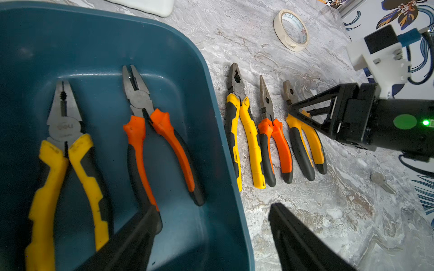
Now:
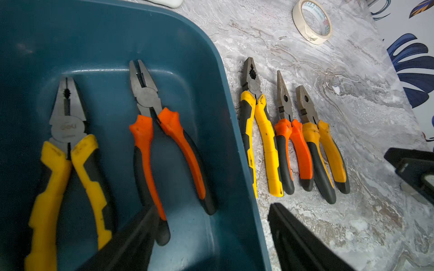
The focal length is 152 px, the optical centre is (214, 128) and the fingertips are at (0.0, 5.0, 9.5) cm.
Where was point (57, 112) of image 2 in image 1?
[54, 113]
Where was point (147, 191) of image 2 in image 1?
[141, 185]
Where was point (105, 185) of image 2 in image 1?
[100, 180]
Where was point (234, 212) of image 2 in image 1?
[221, 203]
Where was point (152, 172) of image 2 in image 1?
[145, 167]
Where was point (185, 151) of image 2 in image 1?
[175, 149]
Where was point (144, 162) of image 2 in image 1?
[137, 159]
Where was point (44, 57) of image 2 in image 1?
[41, 62]
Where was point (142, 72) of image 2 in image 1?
[134, 76]
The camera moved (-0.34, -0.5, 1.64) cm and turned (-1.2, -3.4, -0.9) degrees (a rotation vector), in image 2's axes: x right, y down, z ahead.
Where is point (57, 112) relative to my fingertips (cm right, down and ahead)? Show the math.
Match in image 1: (54, 113)
Lens distortion: small
With the camera's turn undone = (54, 113) rotated by (1.2, 3.4, 0.9) degrees = (72, 108)
Shift in x = 72 − 57 = 15 px
Pixels from centre = 72 − 214 = -142 px
Depth = (focal length × move right − pixels from centre × move ahead) ÷ shift = (152 × (-0.34) − (-142) × 1.64) ÷ 15 = (-51.68 − (-232.88)) ÷ 15 = 181.2 ÷ 15 = 12.1 cm
Right of the camera ≈ -12.6 cm
Down from the camera ≈ -1.1 cm
Offset = (right, down, depth) − fingertips = (-12.6, -1.1, 12.1) − (0.0, 5.0, 9.5) = (-12.6, -6.1, 2.6) cm
Between the fingers? no
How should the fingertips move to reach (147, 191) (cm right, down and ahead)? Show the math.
Match in image 1: (141, 185)
Lens distortion: small
With the camera's turn undone = (141, 185) rotated by (1.2, 3.4, 0.9) degrees = (151, 179)
Shift in y = 179 − 191 = -12 px
Pixels from centre = 179 − 128 = 51 px
Depth = (focal length × move down − pixels from centre × move ahead) ÷ shift = (152 × (-0.5) − 51 × 1.64) ÷ (-12) = (-76 − 83.64) ÷ (-12) = -159.64 ÷ (-12) = 13.3 cm
Right of the camera ≈ -5.8 cm
Down from the camera ≈ 5.2 cm
Offset = (right, down, depth) − fingertips = (-5.8, 5.2, 13.3) − (0.0, 5.0, 9.5) = (-5.8, 0.2, 3.8) cm
Between the fingers? no
